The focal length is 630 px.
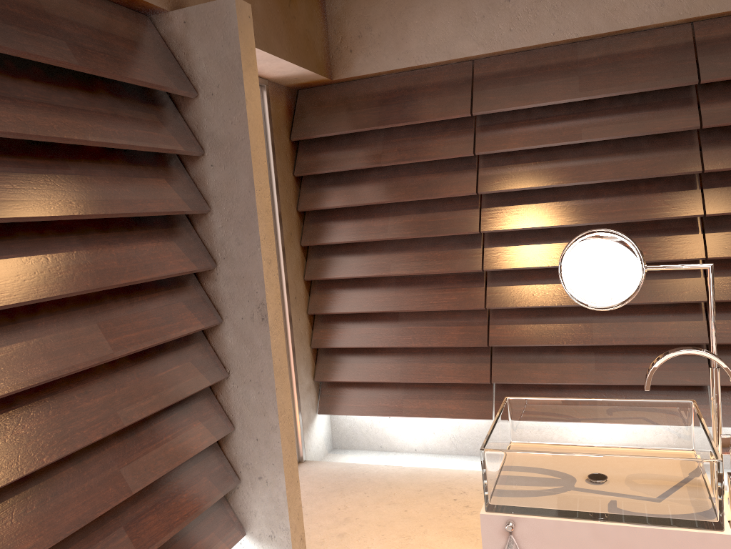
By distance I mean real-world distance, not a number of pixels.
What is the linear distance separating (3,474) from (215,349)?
88 centimetres

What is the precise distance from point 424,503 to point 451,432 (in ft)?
2.41

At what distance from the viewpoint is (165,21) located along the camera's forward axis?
83.1 inches

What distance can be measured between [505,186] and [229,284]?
152cm

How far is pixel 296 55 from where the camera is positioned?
297 cm

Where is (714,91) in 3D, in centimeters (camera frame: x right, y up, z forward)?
(152, 80, 276)

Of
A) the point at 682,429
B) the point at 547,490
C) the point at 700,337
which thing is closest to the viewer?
the point at 547,490

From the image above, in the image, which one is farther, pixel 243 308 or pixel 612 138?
pixel 612 138

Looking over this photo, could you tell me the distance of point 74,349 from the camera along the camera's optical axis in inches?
62.5

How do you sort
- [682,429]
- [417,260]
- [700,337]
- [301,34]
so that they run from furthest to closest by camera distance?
1. [417,260]
2. [301,34]
3. [700,337]
4. [682,429]

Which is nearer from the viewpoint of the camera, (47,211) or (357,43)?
(47,211)

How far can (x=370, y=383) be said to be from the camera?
3498 millimetres

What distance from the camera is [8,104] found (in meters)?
1.46

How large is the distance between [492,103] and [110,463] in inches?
89.6

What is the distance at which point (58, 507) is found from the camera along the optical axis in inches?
60.2

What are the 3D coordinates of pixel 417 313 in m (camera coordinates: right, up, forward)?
(0.27, -0.21, 3.36)

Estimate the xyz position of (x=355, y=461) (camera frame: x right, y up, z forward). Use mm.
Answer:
(-53, -1033, 3504)

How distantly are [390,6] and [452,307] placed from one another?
1554 mm

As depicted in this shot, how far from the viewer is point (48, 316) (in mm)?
1579

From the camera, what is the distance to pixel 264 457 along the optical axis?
85.5 inches

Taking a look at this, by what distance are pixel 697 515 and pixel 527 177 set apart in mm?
2132

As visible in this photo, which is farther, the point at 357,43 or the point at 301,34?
the point at 357,43

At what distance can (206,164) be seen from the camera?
83.4 inches
